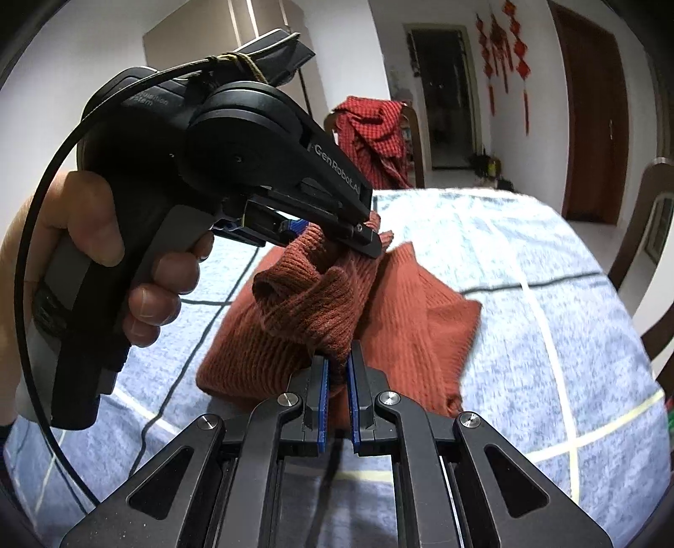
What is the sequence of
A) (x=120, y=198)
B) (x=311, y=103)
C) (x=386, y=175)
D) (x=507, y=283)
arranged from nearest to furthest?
(x=120, y=198) < (x=507, y=283) < (x=386, y=175) < (x=311, y=103)

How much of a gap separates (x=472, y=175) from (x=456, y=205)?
9.499ft

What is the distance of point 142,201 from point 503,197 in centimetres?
43.8

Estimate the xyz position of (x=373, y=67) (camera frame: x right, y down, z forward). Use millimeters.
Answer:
(254, -1403, 1246)

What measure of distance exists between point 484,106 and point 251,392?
137.50 inches

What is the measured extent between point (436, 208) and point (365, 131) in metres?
0.729

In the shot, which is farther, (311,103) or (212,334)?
(311,103)

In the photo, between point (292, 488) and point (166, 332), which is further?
point (166, 332)

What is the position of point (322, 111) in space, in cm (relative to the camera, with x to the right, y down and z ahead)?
(-7.8, -104.1, 132.5)

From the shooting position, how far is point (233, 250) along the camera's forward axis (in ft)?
1.213

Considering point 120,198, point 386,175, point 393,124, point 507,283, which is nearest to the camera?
point 120,198

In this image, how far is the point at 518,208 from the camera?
0.301 metres

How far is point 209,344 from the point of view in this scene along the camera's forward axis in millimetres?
231

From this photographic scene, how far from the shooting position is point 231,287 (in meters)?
0.301

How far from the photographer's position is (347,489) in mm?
111

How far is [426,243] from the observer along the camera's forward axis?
28.5 centimetres

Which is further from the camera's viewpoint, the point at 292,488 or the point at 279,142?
the point at 292,488

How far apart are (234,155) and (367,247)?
0.345 ft

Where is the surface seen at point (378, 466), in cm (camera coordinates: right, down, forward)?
(2.5, 10.5, 12.0)

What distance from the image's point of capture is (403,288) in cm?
20.5

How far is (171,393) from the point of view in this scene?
187 mm

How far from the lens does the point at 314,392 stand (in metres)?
0.082

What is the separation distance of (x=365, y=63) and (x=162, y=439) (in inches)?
75.79
